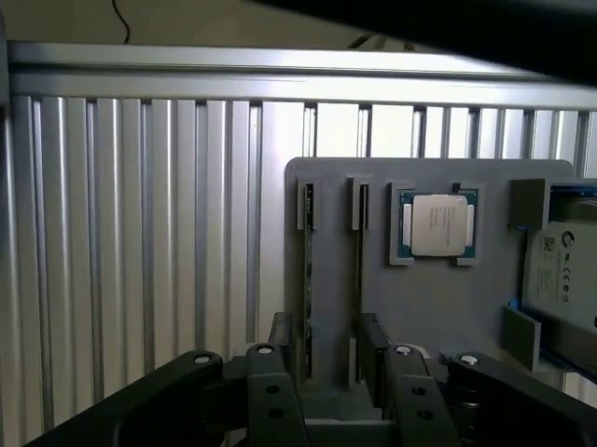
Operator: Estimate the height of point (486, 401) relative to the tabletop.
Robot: Approx. 18.1 cm
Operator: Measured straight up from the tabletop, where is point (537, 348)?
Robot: Approx. 4.5 cm
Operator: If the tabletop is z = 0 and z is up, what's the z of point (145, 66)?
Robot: Approx. 0.0 cm
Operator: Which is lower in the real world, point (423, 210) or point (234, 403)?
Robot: Point (423, 210)
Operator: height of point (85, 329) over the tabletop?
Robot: Approx. 0.0 cm
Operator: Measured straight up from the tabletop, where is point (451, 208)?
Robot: Approx. 2.2 cm
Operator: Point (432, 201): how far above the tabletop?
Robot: Approx. 2.2 cm
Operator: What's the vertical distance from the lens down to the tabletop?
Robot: Approx. 27.2 cm
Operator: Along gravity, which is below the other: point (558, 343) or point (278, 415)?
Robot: Point (558, 343)
